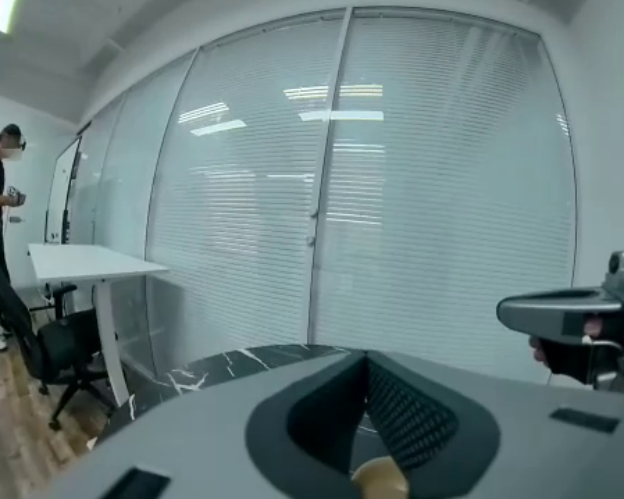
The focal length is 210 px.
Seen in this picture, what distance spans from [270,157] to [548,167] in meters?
1.152

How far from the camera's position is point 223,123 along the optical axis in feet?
3.196

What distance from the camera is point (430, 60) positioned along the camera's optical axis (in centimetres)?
61.9

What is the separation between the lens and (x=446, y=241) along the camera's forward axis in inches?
24.73

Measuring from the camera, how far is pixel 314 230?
2.561 feet

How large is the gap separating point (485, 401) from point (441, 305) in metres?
0.732

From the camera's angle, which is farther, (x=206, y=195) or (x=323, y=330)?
(x=206, y=195)

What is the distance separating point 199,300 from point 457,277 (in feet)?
3.803

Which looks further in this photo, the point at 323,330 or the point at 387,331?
the point at 323,330

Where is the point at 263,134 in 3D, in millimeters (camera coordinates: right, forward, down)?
(-233, 883, -509)

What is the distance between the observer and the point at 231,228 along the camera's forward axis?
0.938 meters

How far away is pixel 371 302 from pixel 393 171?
0.489 meters

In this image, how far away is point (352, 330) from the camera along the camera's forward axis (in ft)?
2.484

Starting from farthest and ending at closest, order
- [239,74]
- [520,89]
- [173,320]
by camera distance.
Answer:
[173,320] > [239,74] > [520,89]

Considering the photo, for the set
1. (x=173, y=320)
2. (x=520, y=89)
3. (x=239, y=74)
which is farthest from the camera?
(x=173, y=320)

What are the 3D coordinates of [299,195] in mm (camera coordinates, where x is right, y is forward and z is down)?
(-52, 815, -210)

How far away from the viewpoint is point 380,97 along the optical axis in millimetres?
703

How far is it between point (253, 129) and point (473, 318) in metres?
1.211

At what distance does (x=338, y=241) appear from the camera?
768mm

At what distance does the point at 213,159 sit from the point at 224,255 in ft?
1.552

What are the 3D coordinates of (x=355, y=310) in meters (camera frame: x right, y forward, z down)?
(0.154, 0.752, 0.229)

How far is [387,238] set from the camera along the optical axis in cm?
70.5

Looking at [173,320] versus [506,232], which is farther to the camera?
[173,320]
